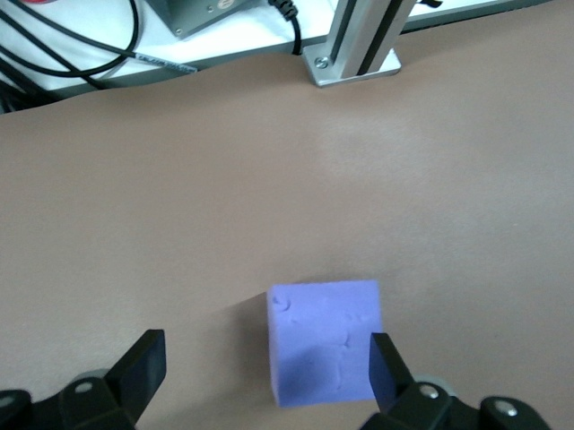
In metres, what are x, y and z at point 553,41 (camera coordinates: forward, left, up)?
(0.349, -0.267, 0.179)

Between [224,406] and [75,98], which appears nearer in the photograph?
[224,406]

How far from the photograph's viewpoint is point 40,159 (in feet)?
0.833

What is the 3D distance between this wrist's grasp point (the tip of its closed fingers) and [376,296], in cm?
6.9

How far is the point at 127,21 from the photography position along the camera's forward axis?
1.004ft

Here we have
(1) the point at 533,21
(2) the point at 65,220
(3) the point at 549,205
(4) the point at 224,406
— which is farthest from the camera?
(1) the point at 533,21

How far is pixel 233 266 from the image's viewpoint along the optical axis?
0.249 meters

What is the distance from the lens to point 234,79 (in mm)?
292

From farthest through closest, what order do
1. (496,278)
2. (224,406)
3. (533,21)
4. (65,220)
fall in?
(533,21), (496,278), (65,220), (224,406)

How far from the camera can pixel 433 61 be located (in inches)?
12.73

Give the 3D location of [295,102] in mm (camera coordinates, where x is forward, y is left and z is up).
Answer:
(292, -5, 98)

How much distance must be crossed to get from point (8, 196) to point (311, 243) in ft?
0.718

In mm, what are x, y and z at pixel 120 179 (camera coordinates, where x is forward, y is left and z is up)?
(256, 125, 29)

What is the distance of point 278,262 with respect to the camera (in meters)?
0.253

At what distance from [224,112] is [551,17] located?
354 millimetres

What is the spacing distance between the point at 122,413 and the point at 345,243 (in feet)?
0.651

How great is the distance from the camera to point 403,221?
0.898 feet

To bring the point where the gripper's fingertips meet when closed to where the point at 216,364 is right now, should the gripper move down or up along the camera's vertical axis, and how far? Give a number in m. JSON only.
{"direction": "down", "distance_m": 0.034}

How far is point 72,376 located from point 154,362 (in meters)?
0.122

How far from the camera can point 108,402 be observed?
0.095 metres

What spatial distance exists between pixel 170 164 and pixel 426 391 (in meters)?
0.228

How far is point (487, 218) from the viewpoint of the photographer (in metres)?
0.284

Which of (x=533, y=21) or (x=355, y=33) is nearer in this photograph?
(x=355, y=33)

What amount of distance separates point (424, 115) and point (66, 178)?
0.293 m

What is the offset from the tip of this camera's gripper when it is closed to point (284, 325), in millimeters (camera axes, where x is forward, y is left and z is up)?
(21, -8, 5)

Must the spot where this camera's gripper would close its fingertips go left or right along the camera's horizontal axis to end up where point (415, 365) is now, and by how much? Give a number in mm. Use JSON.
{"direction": "right", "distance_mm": 99}

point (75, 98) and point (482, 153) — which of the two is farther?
point (482, 153)
